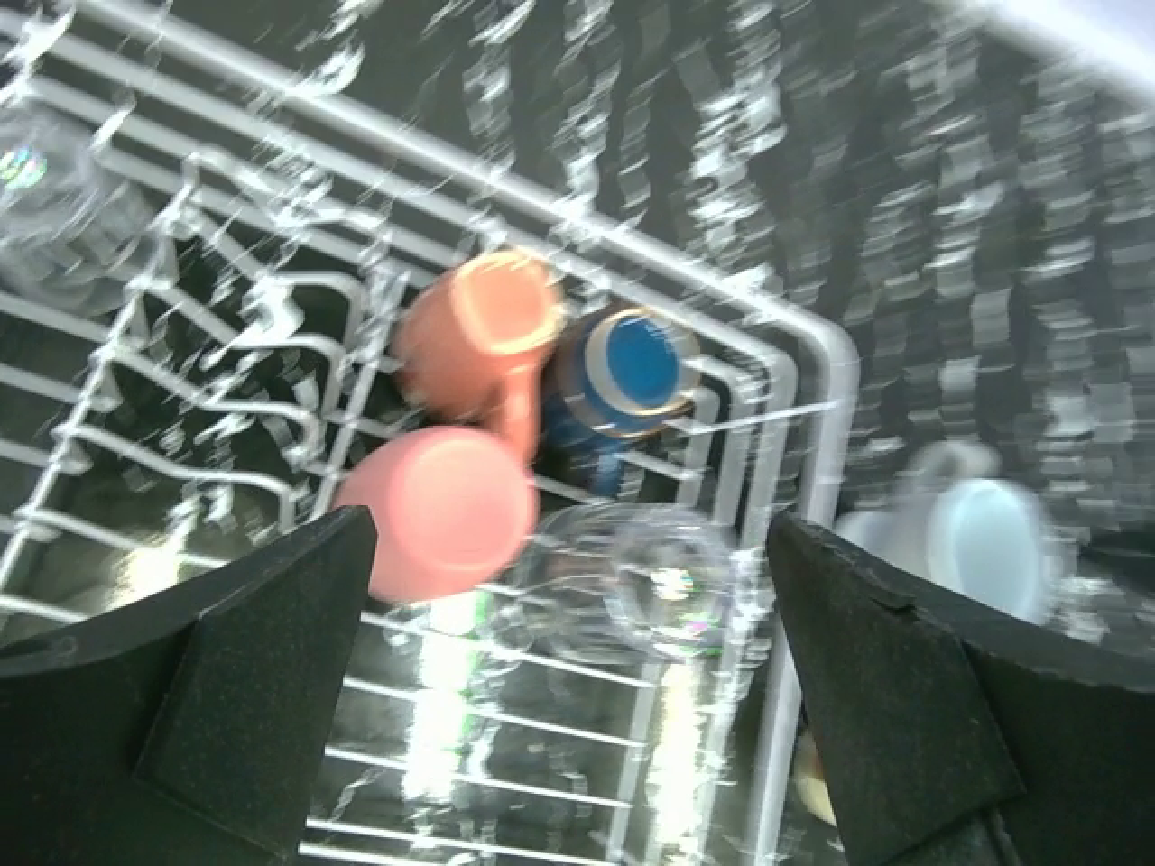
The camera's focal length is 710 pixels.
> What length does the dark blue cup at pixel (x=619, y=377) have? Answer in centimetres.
8.6 centimetres
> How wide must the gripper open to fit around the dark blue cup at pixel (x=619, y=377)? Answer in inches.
2.4 inches
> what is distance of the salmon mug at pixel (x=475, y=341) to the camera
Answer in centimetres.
28.2 centimetres
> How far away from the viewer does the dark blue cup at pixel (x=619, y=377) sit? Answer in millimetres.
312 millimetres
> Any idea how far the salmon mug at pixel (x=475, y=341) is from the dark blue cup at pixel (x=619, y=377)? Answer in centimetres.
6.8 centimetres
